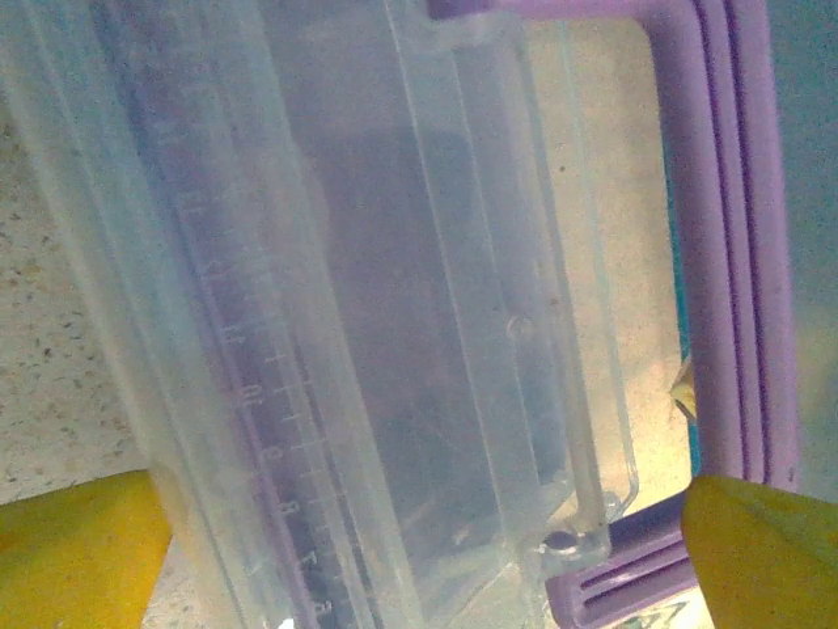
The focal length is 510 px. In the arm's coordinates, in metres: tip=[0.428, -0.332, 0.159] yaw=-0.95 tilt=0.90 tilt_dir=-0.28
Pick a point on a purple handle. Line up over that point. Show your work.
Purple handle: at (740, 406)
Going straight down, the gripper lands at: (167, 412)
Error right in the image: about 0.114 m
Error up in the image: about 0.008 m
Image right, in the arm's axes = (cos(yaw), sin(yaw)) = (cos(-0.95), sin(-0.95)) = (0.582, -0.813)
Image up, in the arm's axes = (-sin(yaw), cos(yaw)) = (0.813, 0.582)
Move = error right * image right + error up * image up = 0.114 * (0.582, -0.813) + 0.008 * (0.813, 0.582) = (0.073, -0.088) m
Target = tip + move = (0.428, -0.332) + (0.073, -0.088) = (0.501, -0.420) m
Distance to move = sqrt(0.073^2 + (-0.088)^2) = 0.114 m
Lined up before the move (within 0.02 m)? 0.114 >= 0.02, so no
